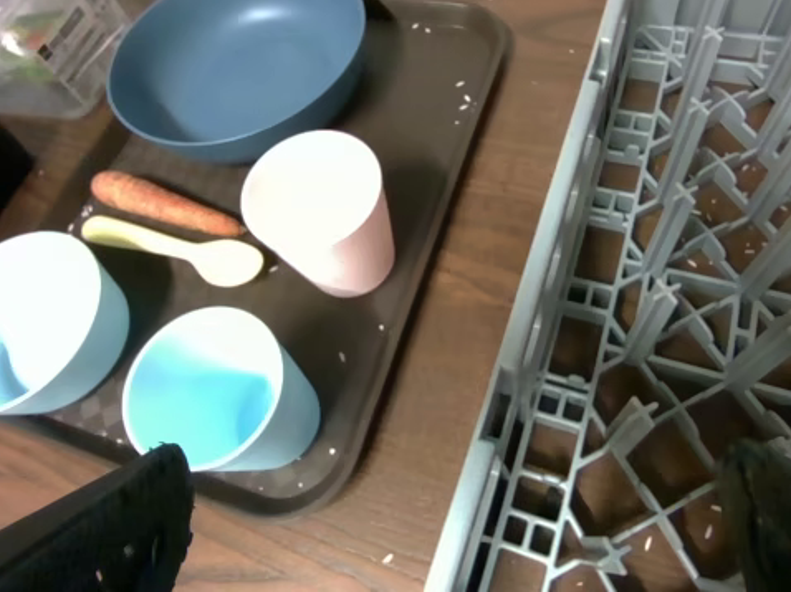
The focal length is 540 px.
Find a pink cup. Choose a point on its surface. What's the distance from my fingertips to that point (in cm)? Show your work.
Where the fingertips would meet: pixel (443, 488), depth ≈ 9.5 cm
Pink cup: pixel (311, 197), depth ≈ 32.1 cm
Ahead = object depth − fingertip depth = 32.1 − 9.5 = 22.6 cm
Right of the fingertips ≈ -7.9 cm
Down from the fingertips ≈ -9.1 cm
Total distance = √(ahead² + right² + down²) = √(22.6² + (-7.9)² + (-9.1)²) = 25.6 cm
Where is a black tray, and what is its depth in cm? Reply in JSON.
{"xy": [437, 43], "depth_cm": 43.8}
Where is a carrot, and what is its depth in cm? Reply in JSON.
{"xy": [124, 192], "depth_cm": 38.0}
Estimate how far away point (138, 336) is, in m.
0.356
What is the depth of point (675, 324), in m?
0.293
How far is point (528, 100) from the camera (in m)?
0.402
